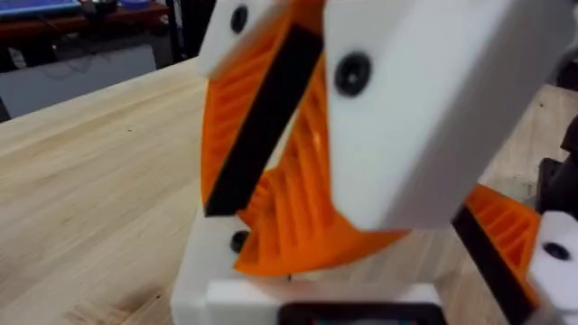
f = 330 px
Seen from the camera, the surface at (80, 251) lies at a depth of 0.330 m.
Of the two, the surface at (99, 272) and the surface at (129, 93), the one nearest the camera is the surface at (99, 272).
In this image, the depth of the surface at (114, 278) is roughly 0.310 m.
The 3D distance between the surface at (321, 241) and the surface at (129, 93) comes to 0.604 m.
